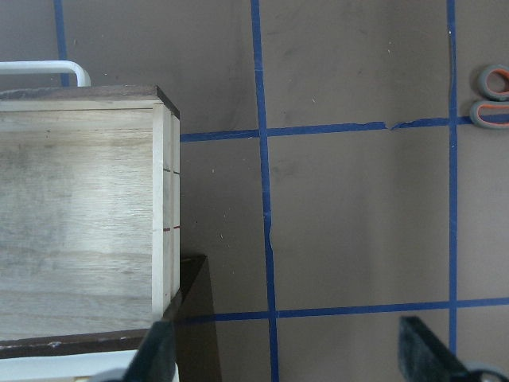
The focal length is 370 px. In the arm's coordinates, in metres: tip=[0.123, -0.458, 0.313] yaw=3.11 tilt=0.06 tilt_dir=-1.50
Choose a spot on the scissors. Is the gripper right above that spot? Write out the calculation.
Scissors: pixel (478, 119)
Spot straight below the gripper: (269, 226)
Error right in the picture: about 0.256 m
Error up in the picture: about 0.127 m
Picture right, in the arm's axes = (cos(yaw), sin(yaw)) = (cos(3.11), sin(3.11)) = (-1.000, 0.032)
Picture up, in the arm's axes = (-sin(yaw), cos(yaw)) = (-0.032, -1.000)
Move = error right * picture right + error up * picture up = 0.256 * (-1.000, 0.032) + 0.127 * (-0.032, -1.000) = (-0.260, -0.119) m
New position = tip + move = (0.123, -0.458) + (-0.260, -0.119) = (-0.137, -0.577) m
Distance to move = sqrt((-0.260)^2 + (-0.119)^2) = 0.286 m
Lined up (within 0.02 m)? 0.286 >= 0.02, so no
